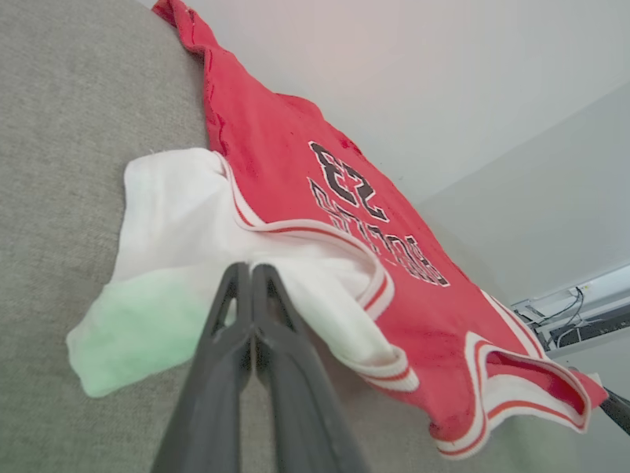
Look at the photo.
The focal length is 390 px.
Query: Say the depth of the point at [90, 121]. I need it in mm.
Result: 170
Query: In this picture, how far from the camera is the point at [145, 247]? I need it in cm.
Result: 14.9
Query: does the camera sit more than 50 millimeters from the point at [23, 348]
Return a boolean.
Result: true
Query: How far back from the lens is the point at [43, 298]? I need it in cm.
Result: 12.1
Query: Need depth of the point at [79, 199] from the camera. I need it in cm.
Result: 14.7
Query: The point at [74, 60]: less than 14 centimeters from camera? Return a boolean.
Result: false
